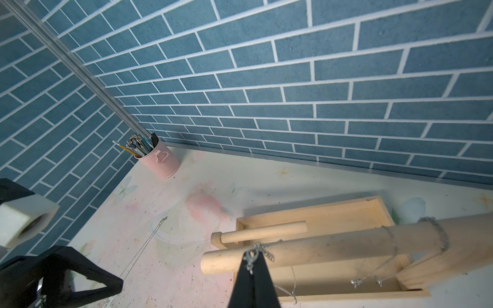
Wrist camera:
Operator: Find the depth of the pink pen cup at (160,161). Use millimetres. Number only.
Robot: 581
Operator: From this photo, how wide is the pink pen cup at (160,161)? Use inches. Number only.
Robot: 4
